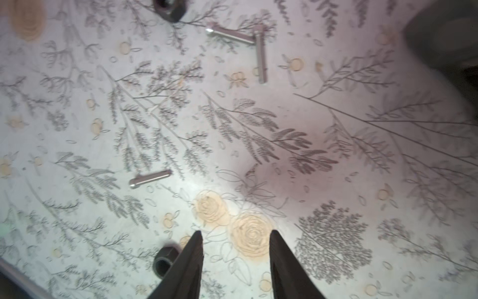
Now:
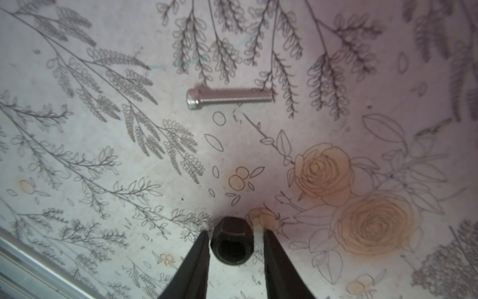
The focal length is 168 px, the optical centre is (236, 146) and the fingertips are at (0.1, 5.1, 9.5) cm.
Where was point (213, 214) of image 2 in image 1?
[161, 247]
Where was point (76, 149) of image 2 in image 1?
[83, 222]
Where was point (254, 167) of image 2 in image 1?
[174, 211]
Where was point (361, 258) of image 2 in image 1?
[256, 259]
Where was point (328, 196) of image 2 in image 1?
[218, 220]
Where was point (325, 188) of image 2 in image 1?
[215, 215]
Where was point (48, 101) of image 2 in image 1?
[69, 199]
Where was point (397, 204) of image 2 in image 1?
[258, 216]
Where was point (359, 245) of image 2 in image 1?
[251, 250]
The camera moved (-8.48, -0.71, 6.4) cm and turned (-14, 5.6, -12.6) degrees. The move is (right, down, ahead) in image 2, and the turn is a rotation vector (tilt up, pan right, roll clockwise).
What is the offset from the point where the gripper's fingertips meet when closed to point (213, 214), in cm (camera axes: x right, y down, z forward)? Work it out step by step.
In image 1: (161, 247)
Lens distortion: small
Corrected for the turn = (161, 247) rotated by (14, -5.6, 12.6) degrees = (134, 182)
Shift in x = 134 − 213 = -79 px
Pixels from centre = 134 − 236 = -102 px
Depth = (focal length × move right − pixels from centre × move ahead) ÷ shift = (168 × (-8.48) − (-102) × 6.4) ÷ (-79) = (-1424.64 − (-652.8)) ÷ (-79) = -771.84 ÷ (-79) = 9.8 cm
Right of the camera ≈ -1.3 cm
Down from the camera ≈ 3.7 cm
Offset = (right, down, depth) − fingertips = (-1.3, 3.7, 9.8) − (0.1, 5.1, 9.5) = (-1.4, -1.4, 0.3) cm
Would closing now pinch that exact spot? maybe
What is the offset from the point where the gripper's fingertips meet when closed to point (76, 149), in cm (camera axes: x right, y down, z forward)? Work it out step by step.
In image 1: (83, 222)
Lens distortion: small
Corrected for the turn = (83, 222) rotated by (14, -5.6, 12.6) degrees = (51, 145)
Shift in x = 51 − 76 = -25 px
Pixels from centre = 51 − 236 = -185 px
Depth = (focal length × move right − pixels from centre × move ahead) ÷ shift = (168 × (-8.48) − (-185) × 6.4) ÷ (-25) = (-1424.64 − (-1184)) ÷ (-25) = -240.64 ÷ (-25) = 9.6 cm
Right of the camera = (x − centre x) × depth ÷ focal length = (76 − 236) × 9.6 ÷ 168 = -9.1 cm
Down from the camera = (y − centre y) × depth ÷ focal length = (149 − 146) × 9.6 ÷ 168 = 0.2 cm
Offset = (right, down, depth) − fingertips = (-9.1, 0.2, 9.6) − (0.1, 5.1, 9.5) = (-9.2, -4.9, 0.1) cm
Would closing now pinch that exact spot? no
